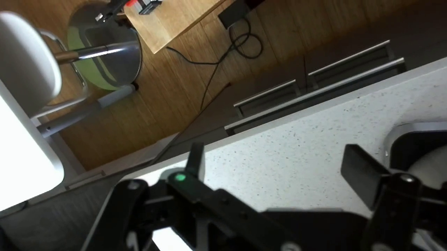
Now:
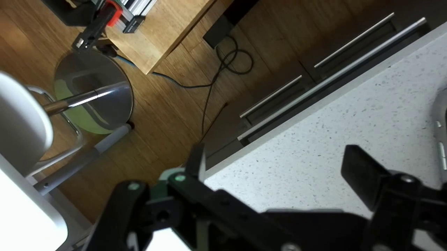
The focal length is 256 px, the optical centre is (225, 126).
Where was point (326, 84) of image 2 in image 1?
[309, 97]
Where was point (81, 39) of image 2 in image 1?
[101, 14]
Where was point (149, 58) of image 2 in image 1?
[159, 39]
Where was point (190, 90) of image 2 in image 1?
[198, 64]
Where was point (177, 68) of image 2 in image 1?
[188, 40]
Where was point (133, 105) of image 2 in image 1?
[140, 67]
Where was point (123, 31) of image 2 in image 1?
[139, 13]
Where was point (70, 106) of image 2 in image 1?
[80, 57]
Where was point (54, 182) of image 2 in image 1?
[56, 127]
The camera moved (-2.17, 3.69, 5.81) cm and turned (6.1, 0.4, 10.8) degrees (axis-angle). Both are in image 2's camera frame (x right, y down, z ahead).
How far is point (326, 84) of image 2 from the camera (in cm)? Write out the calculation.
Match in image 1: (309, 97)
Lens distortion: small
Corrected for the turn = (309, 97) rotated by (-6.1, -0.4, -10.8) degrees = (302, 109)
Disparity in y = 109 - 84 = 25 px
Pixels from centre = 109 - 126 = -17 px
Depth = (focal length * move down - pixels from centre * move ahead) / disparity = (256 * 3.69 - (-17) * 5.81) / 25 = (944.64 - (-98.77)) / 25 = 1043.41 / 25 = 41.7 cm
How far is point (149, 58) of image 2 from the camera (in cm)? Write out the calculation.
Match in image 1: (159, 39)
Lens distortion: small
Corrected for the turn = (159, 39) rotated by (-6.1, -0.4, -10.8) degrees = (147, 82)
Disparity in y = 82 - 58 = 24 px
Pixels from centre = 82 - 126 = -44 px
Depth = (focal length * move down - pixels from centre * move ahead) / disparity = (256 * 3.69 - (-44) * 5.81) / 24 = (944.64 - (-255.64)) / 24 = 1200.28 / 24 = 50.0 cm
